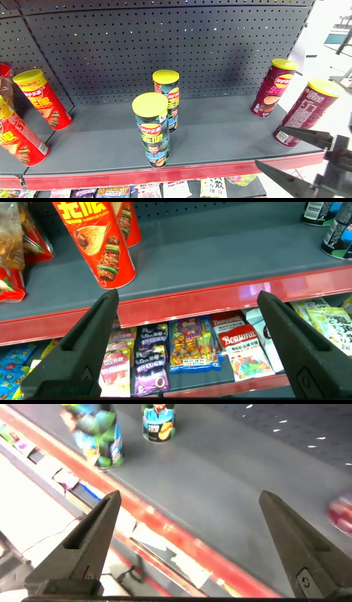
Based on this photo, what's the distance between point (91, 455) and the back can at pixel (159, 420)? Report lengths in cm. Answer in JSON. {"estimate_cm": 13.4}
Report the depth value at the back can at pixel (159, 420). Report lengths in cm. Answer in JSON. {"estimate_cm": 32.1}
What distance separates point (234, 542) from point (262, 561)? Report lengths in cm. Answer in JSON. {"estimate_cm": 4.7}
